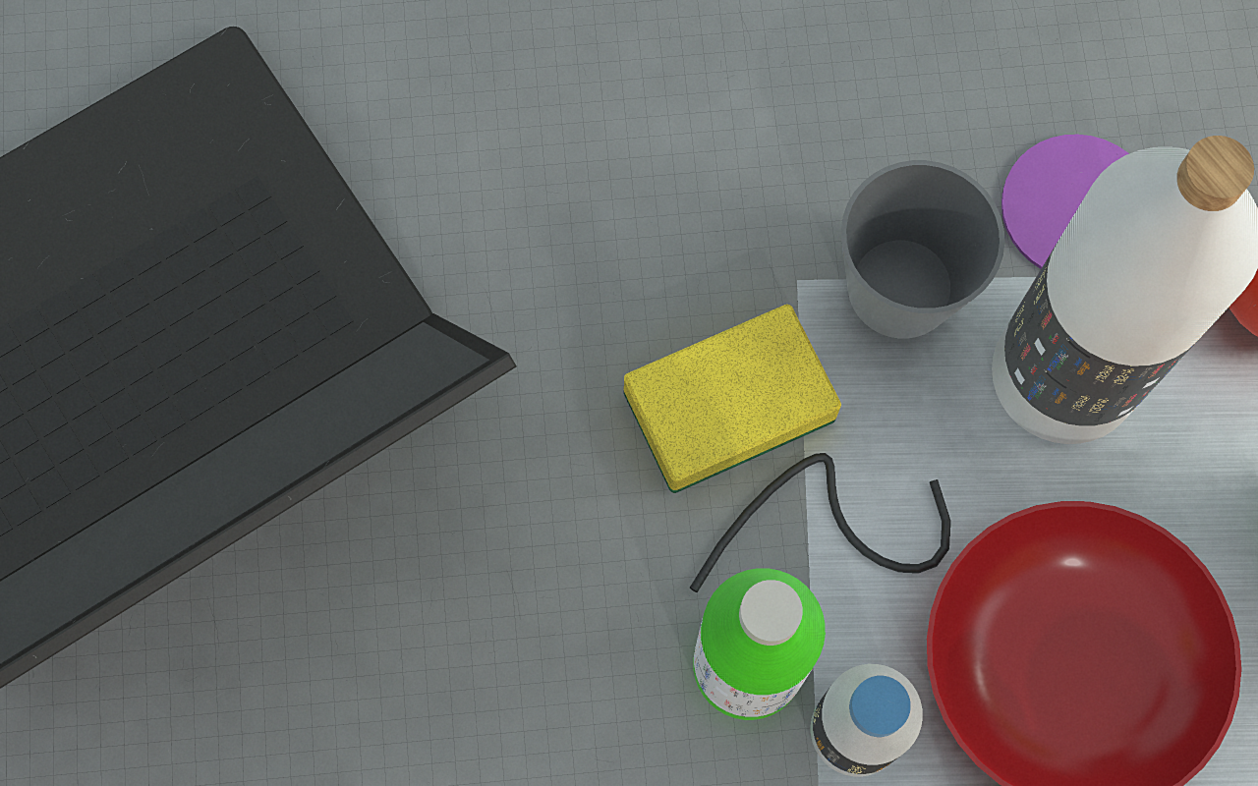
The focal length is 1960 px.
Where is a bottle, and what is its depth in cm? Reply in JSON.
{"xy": [866, 720], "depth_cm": 99.9}
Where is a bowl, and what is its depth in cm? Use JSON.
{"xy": [1083, 650], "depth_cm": 111.5}
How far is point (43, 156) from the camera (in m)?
1.189
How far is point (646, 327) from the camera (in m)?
1.173
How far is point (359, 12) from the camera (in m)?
1.231
